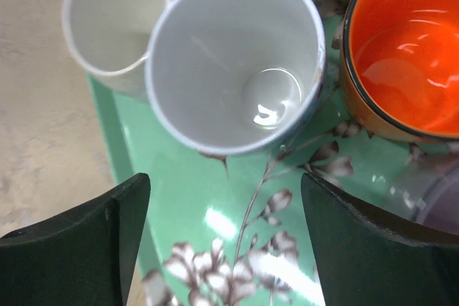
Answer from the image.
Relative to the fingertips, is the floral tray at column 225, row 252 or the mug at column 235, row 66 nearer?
the mug
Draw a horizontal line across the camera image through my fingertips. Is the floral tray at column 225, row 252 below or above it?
below
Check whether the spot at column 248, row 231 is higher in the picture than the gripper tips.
no
